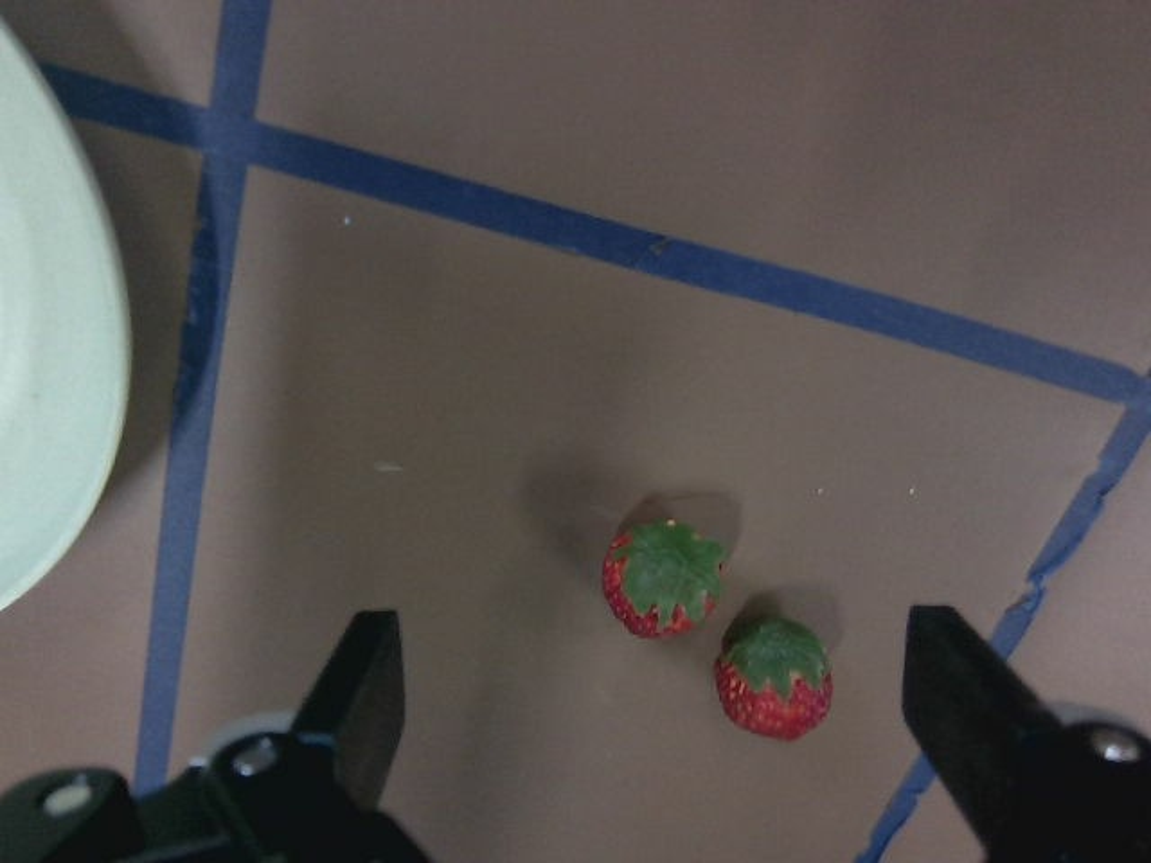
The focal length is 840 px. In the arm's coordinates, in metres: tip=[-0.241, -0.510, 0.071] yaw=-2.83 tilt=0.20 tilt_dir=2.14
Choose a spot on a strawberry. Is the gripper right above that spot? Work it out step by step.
Strawberry: pixel (774, 669)
Where the gripper would land: (624, 469)
Offset right in the picture ≈ 0.038 m
Offset up in the picture ≈ -0.050 m
Picture right, in the arm's axes = (cos(yaw), sin(yaw)) = (cos(-2.83), sin(-2.83)) = (-0.952, -0.307)
Picture up, in the arm's axes = (-sin(yaw), cos(yaw)) = (0.307, -0.952)
Move = offset right × picture right + offset up × picture up = 0.038 × (-0.952, -0.307) + (-0.050) × (0.307, -0.952) = (-0.052, 0.036) m
Goal = tip + move = (-0.241, -0.510) + (-0.052, 0.036) = (-0.293, -0.474) m
Distance to move = √((-0.052)² + 0.036²) = 0.063 m
Lined up (within 0.02 m)? 0.063 ≥ 0.02, so no
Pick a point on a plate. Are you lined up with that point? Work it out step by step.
Plate: pixel (65, 337)
Where the gripper would land: (624, 469)
Offset right in the picture ≈ -0.126 m
Offset up in the picture ≈ 0.047 m
Picture right, in the arm's axes = (cos(yaw), sin(yaw)) = (cos(-2.83), sin(-2.83)) = (-0.952, -0.307)
Picture up, in the arm's axes = (-sin(yaw), cos(yaw)) = (0.307, -0.952)
Move = offset right × picture right + offset up × picture up = -0.126 × (-0.952, -0.307) + 0.047 × (0.307, -0.952) = (0.134, -0.006) m
Goal = tip + move = (-0.241, -0.510) + (0.134, -0.006) = (-0.107, -0.516) m
Distance to move = √(0.134² + (-0.006)²) = 0.134 m
Lined up (within 0.02 m)? 0.134 ≥ 0.02, so no
